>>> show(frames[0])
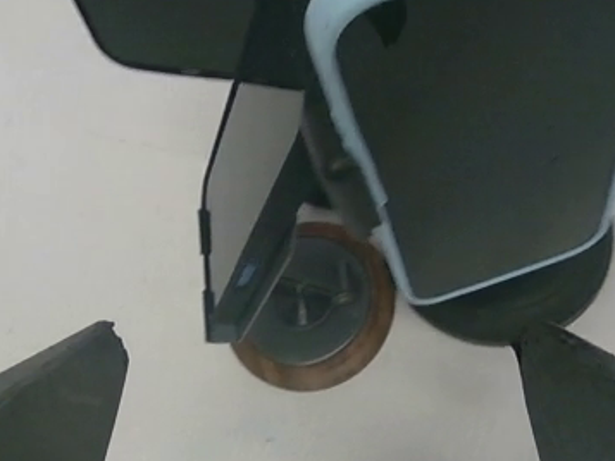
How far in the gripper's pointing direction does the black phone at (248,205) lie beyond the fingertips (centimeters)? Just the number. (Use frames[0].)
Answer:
8.2
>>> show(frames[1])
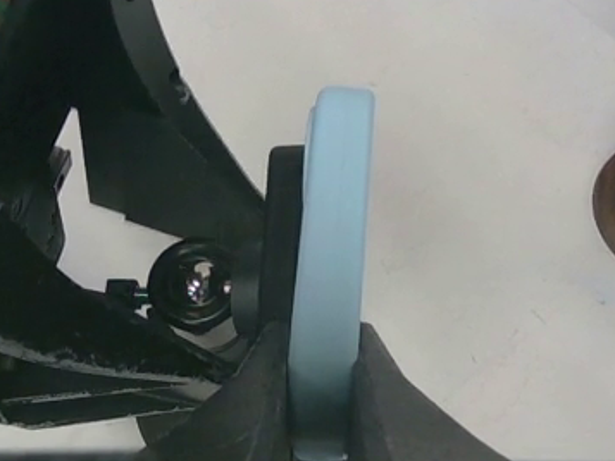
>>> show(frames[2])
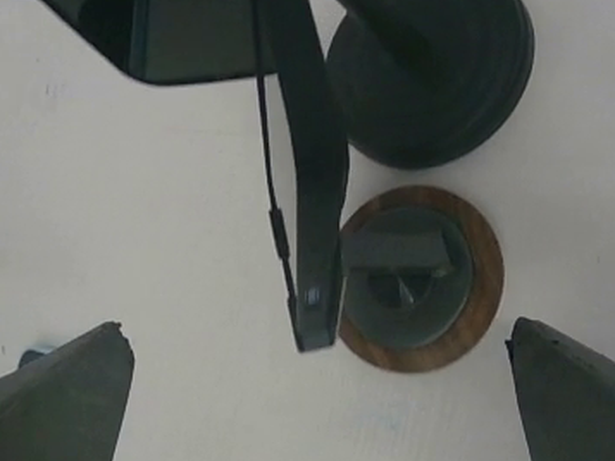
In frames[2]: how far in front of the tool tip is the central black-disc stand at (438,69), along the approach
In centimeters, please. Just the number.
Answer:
20.1
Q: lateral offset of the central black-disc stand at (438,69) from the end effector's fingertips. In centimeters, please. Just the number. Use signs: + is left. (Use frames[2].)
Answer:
-5.6
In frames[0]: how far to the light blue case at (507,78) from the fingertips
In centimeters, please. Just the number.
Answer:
7.0
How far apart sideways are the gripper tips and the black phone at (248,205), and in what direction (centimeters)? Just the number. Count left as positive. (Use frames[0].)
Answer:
2.6
